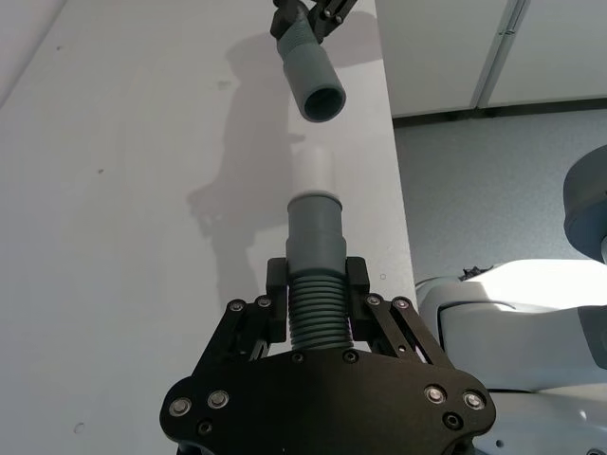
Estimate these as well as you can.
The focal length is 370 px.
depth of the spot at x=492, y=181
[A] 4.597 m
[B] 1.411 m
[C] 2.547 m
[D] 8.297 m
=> B
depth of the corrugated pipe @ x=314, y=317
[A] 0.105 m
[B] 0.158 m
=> B
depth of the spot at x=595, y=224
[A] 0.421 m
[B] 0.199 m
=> A
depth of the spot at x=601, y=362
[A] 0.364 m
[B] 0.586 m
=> B
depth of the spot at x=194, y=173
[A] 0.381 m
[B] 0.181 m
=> A
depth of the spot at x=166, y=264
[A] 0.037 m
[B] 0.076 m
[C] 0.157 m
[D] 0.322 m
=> D
